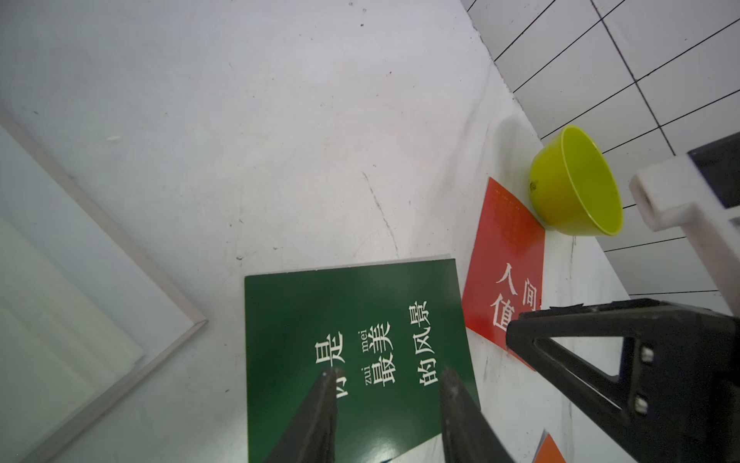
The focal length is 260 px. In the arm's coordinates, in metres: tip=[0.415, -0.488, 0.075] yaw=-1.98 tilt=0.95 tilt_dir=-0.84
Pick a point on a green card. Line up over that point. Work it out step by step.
Green card: pixel (374, 320)
Where the gripper would land: (332, 366)
Error right in the picture ≈ 0.025 m
Error up in the picture ≈ 0.023 m
Picture right, in the arm's axes = (cos(yaw), sin(yaw)) = (cos(-1.98), sin(-1.98)) = (-0.398, -0.917)
Picture up, in the arm's axes = (-sin(yaw), cos(yaw)) = (0.917, -0.398)
Move = error right × picture right + error up × picture up = 0.025 × (-0.398, -0.917) + 0.023 × (0.917, -0.398) = (0.011, -0.032) m
Goal = tip + move = (0.415, -0.488) + (0.011, -0.032) = (0.426, -0.520) m
Distance to move = √(0.011² + (-0.032)²) = 0.034 m
Lined up already (within 0.02 m)? 0.034 ≥ 0.02, so no
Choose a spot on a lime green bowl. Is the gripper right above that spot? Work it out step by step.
Lime green bowl: pixel (574, 191)
Where the gripper would land: (332, 366)
Error right in the picture ≈ 0.198 m
Error up in the picture ≈ 0.128 m
Picture right, in the arm's axes = (cos(yaw), sin(yaw)) = (cos(-1.98), sin(-1.98)) = (-0.398, -0.917)
Picture up, in the arm's axes = (-sin(yaw), cos(yaw)) = (0.917, -0.398)
Move = error right × picture right + error up × picture up = 0.198 × (-0.398, -0.917) + 0.128 × (0.917, -0.398) = (0.039, -0.233) m
Goal = tip + move = (0.415, -0.488) + (0.039, -0.233) = (0.454, -0.721) m
Distance to move = √(0.039² + (-0.233)²) = 0.236 m
Lined up (within 0.02 m)? 0.236 ≥ 0.02, so no
